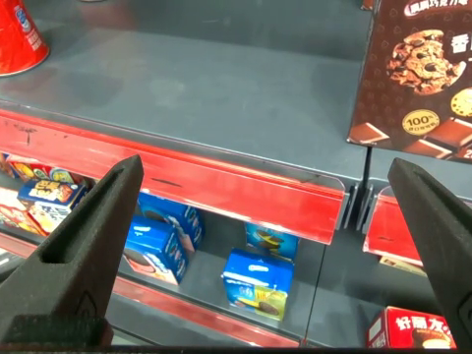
Going by the photo, to move the waffle box at pixel (257,274) to where the brown box at pixel (461,70) is, would you go right or left?
right
Is the waffle box at pixel (257,274) narrow enough to be grasped by fingers that can open only to 7 centimetres? (yes/no)
No
To reach the waffle box at pixel (257,274) in this image, which way should the brown box at pixel (461,70) go vertically?
down
The waffle box at pixel (257,274) is fixed in place. Closer to the camera or farther from it: which way does the brown box at pixel (461,70) have to go to reach it?
farther
